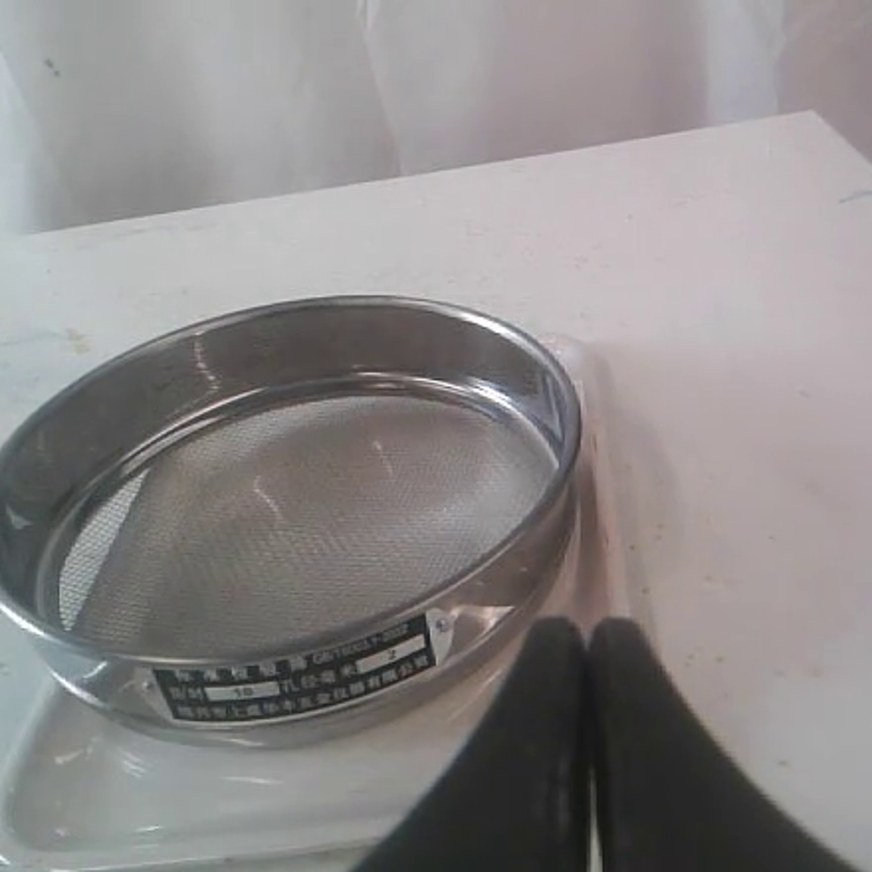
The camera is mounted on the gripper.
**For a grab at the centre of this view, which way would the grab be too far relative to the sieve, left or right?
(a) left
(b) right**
(b) right

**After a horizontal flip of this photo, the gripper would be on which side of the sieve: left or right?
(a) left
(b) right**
(a) left

